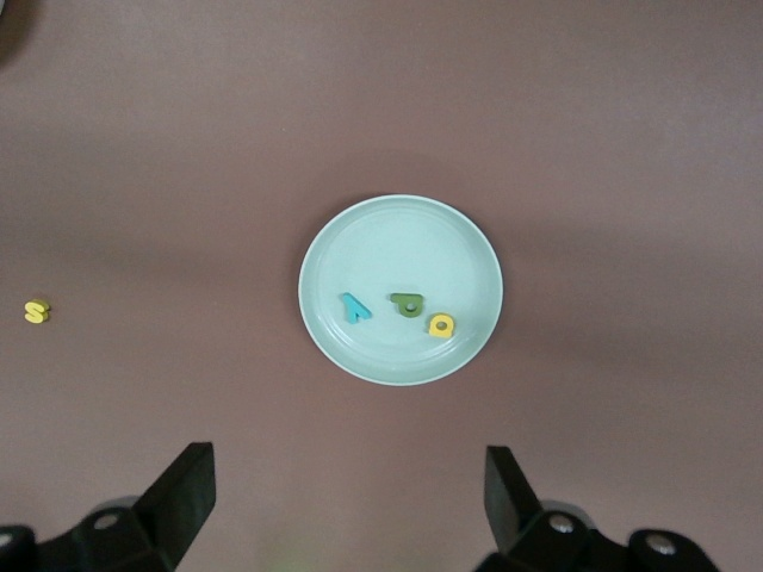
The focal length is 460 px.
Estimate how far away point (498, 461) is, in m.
0.134
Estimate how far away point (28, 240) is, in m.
0.467
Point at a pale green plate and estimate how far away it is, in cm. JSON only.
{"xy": [394, 243], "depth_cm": 45.0}
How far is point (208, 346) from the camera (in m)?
0.502
